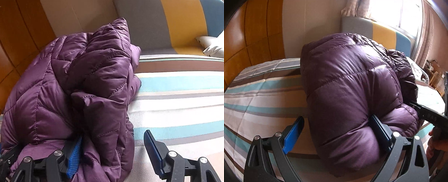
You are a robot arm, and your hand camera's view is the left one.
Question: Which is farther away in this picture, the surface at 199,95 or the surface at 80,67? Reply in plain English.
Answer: That's the surface at 199,95.

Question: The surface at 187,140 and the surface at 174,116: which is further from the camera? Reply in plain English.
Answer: The farther one is the surface at 174,116.

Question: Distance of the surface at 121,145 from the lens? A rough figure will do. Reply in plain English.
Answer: It's 102 mm away.

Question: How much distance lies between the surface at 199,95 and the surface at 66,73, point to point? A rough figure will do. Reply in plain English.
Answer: My estimate is 221 mm.

